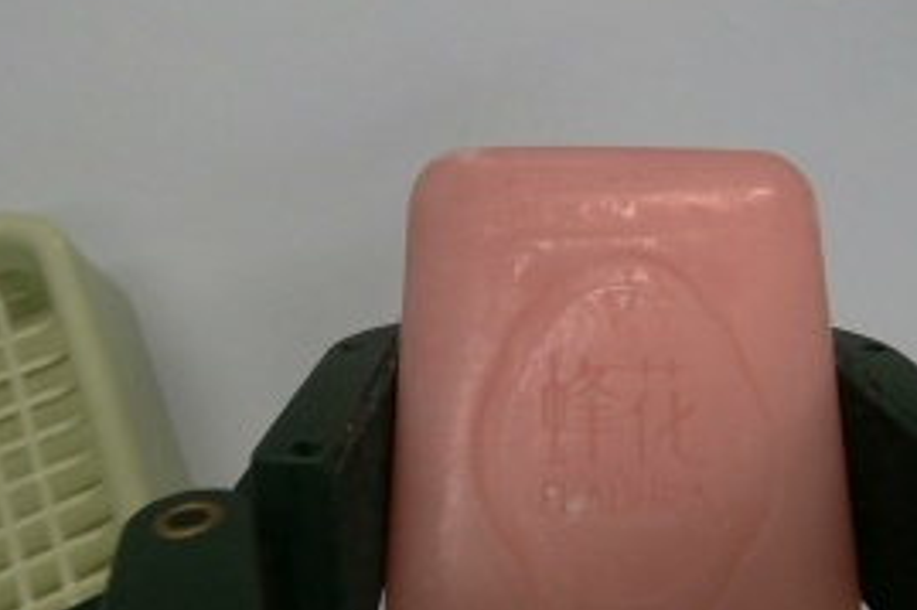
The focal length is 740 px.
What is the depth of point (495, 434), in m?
0.078
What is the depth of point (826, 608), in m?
0.075
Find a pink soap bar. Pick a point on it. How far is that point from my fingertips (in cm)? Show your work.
Where the fingertips would meet: at (592, 380), depth: about 11.2 cm
Pink soap bar: at (622, 608), depth: about 7.4 cm
Forward = object depth - fingertip depth = 7.4 - 11.2 = -3.8 cm
Right of the fingertips: about -0.1 cm
Down from the fingertips: about 2.1 cm
Total distance = sqrt(forward^2 + right^2 + down^2) = sqrt((-3.8)^2 + (-0.1)^2 + 2.1^2) = 4.3 cm
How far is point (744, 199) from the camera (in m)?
0.084
